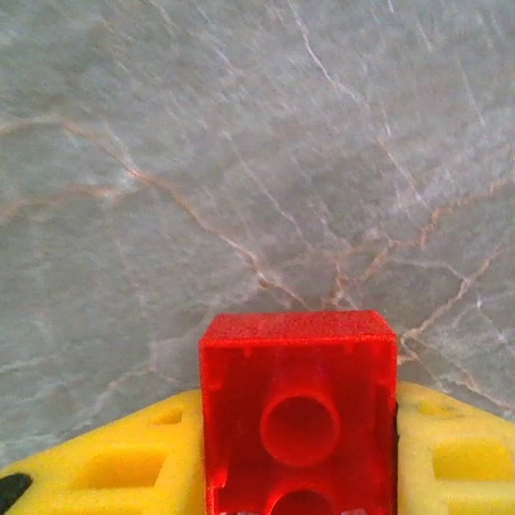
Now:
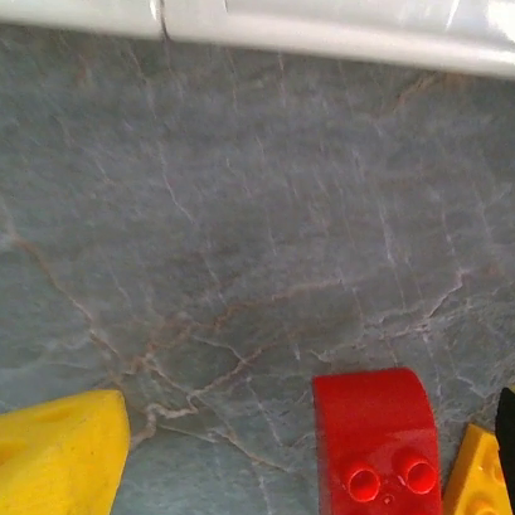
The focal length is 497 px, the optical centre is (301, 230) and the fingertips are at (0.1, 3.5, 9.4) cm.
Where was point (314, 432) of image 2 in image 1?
out of view
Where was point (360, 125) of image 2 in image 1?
out of view
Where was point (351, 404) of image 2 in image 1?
out of view
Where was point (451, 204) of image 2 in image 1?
out of view
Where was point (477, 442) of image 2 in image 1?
out of view
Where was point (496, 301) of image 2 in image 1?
out of view
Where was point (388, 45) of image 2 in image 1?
out of view
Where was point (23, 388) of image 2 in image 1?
[192, 360]
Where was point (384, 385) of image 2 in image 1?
out of view
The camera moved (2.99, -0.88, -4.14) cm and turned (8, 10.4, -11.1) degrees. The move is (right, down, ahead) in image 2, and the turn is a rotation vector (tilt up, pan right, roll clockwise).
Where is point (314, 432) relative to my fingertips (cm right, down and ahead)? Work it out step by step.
In image 1: out of view, so can't triangulate
Depth ~ 15.3 cm
Right of the camera = (x - centre x) * depth / focal length = (314 - 301) * 15.3 / 497 = 0.4 cm
Down from the camera = (y - centre y) * depth / focal length = (432 - 230) * 15.3 / 497 = 6.2 cm
Offset = (right, down, depth) - fingertips = (0.4, 6.2, 15.3) - (0.1, 3.5, 9.4) = (0.3, 2.7, 5.9) cm
Between the fingers? no
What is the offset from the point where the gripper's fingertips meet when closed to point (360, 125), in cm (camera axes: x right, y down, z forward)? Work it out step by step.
In image 1: out of view, so can't triangulate
Depth ~ 16.4 cm
Right of the camera = (x - centre x) * depth / focal length = (360 - 301) * 16.4 / 497 = 1.9 cm
Down from the camera = (y - centre y) * depth / focal length = (125 - 230) * 16.4 / 497 = -3.5 cm
Offset = (right, down, depth) - fingertips = (1.9, -3.5, 16.4) - (0.1, 3.5, 9.4) = (1.8, -7.0, 7.0) cm
Between the fingers? no
